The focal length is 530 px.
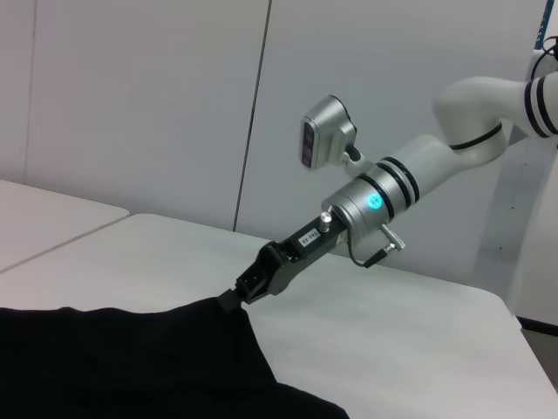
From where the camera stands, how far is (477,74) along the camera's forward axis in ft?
2.530

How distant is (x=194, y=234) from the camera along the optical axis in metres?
0.796

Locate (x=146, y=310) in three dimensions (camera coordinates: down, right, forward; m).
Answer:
(0.098, -0.127, 0.533)

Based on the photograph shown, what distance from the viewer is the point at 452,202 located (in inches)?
31.75

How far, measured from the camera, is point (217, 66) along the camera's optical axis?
0.823 metres

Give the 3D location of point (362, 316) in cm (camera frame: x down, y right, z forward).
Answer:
(12.0, 10.3, 61.3)

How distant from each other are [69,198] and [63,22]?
0.275 metres

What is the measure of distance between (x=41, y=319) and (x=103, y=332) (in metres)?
0.055

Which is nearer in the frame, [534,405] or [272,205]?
[534,405]

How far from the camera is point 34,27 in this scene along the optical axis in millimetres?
845

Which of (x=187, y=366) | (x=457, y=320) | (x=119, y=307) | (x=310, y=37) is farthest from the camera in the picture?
(x=310, y=37)

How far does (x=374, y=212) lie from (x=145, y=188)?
1.593 feet

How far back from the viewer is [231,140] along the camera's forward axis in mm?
849

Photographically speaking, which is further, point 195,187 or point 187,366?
point 195,187

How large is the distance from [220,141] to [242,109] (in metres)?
0.064

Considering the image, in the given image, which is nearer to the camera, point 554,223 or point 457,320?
point 457,320

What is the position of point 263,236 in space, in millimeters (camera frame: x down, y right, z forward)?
(40, -16, 880)

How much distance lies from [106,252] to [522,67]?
0.623 meters

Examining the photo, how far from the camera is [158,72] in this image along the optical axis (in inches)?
32.97

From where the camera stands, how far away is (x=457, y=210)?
2.652ft

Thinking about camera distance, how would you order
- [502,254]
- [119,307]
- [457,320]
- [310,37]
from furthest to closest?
[502,254] → [310,37] → [457,320] → [119,307]

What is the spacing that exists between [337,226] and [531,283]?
1881 millimetres

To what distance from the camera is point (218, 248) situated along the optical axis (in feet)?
2.469
